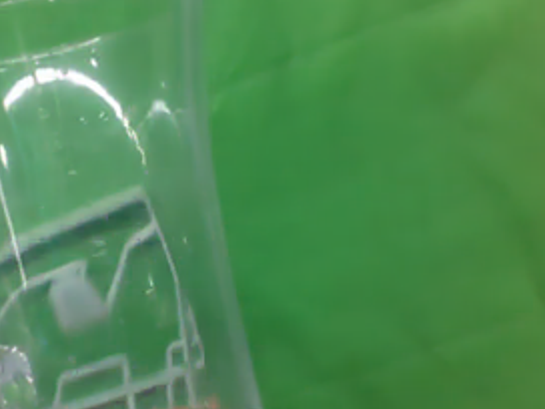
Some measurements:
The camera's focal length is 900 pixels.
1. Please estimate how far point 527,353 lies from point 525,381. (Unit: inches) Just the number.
0.7
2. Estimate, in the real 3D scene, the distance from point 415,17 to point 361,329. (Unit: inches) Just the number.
6.7
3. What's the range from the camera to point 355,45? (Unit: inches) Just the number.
18.5
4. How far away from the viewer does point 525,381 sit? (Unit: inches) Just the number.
20.7
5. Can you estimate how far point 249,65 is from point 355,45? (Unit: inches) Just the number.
2.1
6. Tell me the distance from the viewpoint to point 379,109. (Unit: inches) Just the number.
18.9
